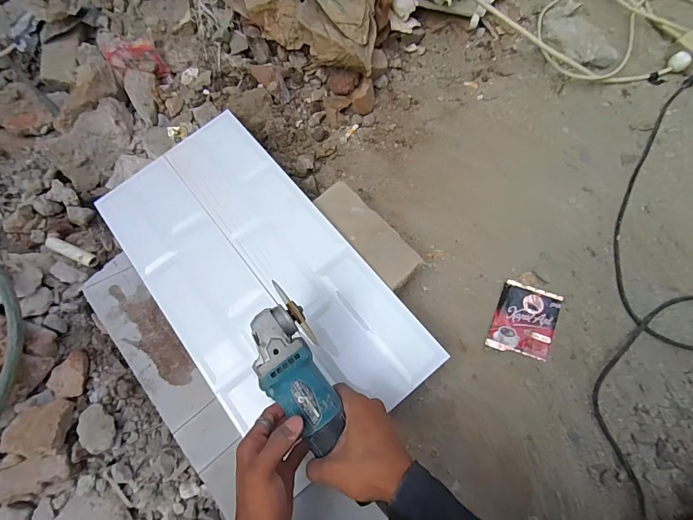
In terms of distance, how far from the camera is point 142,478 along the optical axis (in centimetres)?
55.3

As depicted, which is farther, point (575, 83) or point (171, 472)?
point (575, 83)

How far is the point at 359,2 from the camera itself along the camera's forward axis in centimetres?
68.5

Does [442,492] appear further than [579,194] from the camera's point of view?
No

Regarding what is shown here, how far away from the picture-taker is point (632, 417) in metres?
0.514

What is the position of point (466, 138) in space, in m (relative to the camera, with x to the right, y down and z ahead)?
(0.231, -0.233, 0.705)

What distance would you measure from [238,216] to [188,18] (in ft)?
1.321

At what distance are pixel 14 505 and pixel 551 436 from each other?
0.792 metres

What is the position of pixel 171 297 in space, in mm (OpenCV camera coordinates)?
(-283, 60, 592)

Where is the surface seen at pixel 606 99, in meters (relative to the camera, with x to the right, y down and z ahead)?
(0.491, -0.303, 0.693)

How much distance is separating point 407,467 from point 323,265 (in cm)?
30.8

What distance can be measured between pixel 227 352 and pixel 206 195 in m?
0.276

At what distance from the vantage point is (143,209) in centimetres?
64.5

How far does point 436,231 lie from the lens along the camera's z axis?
2.201ft

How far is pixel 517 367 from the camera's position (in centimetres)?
57.1

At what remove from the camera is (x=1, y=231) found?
64.3 centimetres

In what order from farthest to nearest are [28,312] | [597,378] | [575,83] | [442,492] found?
[575,83] → [28,312] → [597,378] → [442,492]

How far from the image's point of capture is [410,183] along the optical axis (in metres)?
0.702

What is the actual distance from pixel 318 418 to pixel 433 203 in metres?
0.440

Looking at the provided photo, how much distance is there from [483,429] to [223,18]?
852 millimetres

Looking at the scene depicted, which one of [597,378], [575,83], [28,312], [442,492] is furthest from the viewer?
[575,83]

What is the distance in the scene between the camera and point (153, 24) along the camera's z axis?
689mm
